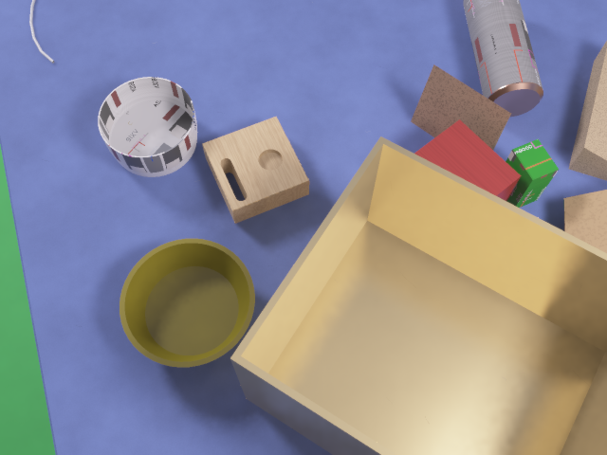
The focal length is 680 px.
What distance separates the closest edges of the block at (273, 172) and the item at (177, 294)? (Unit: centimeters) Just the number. 3.6
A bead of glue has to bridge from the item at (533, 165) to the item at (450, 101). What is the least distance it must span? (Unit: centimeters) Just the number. 1.9
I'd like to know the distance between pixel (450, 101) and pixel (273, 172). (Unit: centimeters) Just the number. 17.2
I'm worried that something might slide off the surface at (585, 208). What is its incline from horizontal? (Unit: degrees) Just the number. 39
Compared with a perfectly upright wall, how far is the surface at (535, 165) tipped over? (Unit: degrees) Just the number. 90
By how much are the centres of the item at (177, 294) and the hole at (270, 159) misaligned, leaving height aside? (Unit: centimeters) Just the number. 14.9
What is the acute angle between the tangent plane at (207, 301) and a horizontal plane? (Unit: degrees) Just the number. 0
